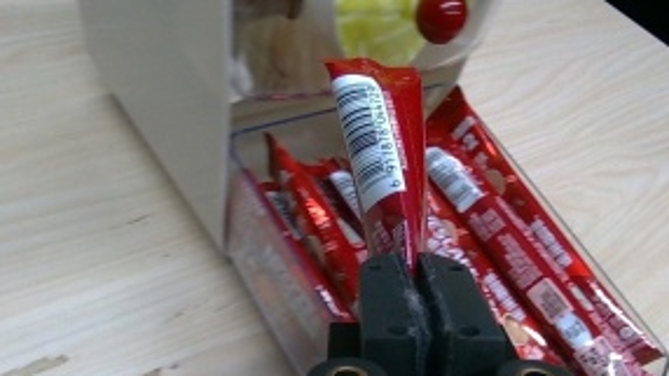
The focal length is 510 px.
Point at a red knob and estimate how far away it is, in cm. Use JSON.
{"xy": [443, 8], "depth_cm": 16.0}
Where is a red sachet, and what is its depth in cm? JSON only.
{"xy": [377, 92], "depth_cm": 12.3}
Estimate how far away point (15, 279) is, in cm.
22.1
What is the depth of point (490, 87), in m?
0.411
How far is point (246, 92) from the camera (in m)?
0.168
